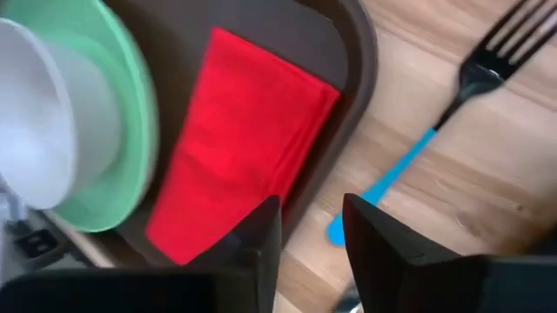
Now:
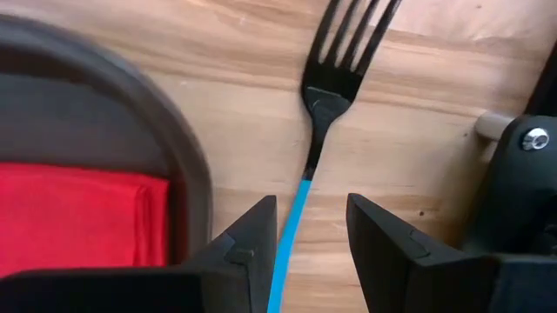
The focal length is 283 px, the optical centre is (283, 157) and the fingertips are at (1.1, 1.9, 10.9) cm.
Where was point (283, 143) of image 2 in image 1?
[427, 100]
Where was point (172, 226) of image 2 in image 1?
[327, 126]
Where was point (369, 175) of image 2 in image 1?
[484, 151]
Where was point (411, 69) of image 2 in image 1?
out of view
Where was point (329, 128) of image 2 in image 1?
[468, 101]
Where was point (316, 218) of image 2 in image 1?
[423, 168]
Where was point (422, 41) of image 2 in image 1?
out of view
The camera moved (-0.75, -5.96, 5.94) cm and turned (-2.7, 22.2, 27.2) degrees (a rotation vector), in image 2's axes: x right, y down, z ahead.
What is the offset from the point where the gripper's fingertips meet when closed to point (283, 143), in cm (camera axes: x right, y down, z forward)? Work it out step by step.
In image 1: (427, 100)
Lens distortion: small
Without the rotation = (427, 100) rotated by (2.7, -22.2, -27.2) degrees = (271, 61)
Parallax in y = 61 − 143 = -82 px
Pixels from centre = 61 − 157 = -96 px
Depth = (focal length × move down − pixels from centre × move ahead) ÷ parallax = (283 × (-5.96) − (-96) × 5.94) ÷ (-82) = (-1686.68 − (-570.24)) ÷ (-82) = -1116.44 ÷ (-82) = 13.6 cm
Right of the camera = (x − centre x) × depth ÷ focal length = (283 − 283) × 13.6 ÷ 283 = 0.0 cm
Down from the camera = (y − centre y) × depth ÷ focal length = (143 − 157) × 13.6 ÷ 283 = -0.7 cm
From the fingertips = (right, down, depth) − fingertips = (0.0, -0.7, 13.6) − (1.1, 1.9, 10.9) = (-1.1, -2.6, 2.7) cm
Would closing now pinch that exact spot? no
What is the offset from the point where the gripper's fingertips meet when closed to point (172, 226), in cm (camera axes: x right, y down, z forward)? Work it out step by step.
In image 1: (327, 126)
Lens distortion: small
Without the rotation = (327, 126) rotated by (2.7, -22.2, -27.2) degrees = (197, 121)
Parallax in y = 121 − 226 = -105 px
Pixels from centre = 121 − 157 = -36 px
Depth = (focal length × move down − pixels from centre × move ahead) ÷ parallax = (283 × (-5.96) − (-36) × 5.94) ÷ (-105) = (-1686.68 − (-213.84)) ÷ (-105) = -1472.84 ÷ (-105) = 14.0 cm
Right of the camera = (x − centre x) × depth ÷ focal length = (172 − 283) × 14.0 ÷ 283 = -5.5 cm
Down from the camera = (y − centre y) × depth ÷ focal length = (226 − 157) × 14.0 ÷ 283 = 3.4 cm
From the fingertips = (right, down, depth) − fingertips = (-5.5, 3.4, 14.0) − (1.1, 1.9, 10.9) = (-6.6, 1.5, 3.1) cm
Would closing now pinch that exact spot? no
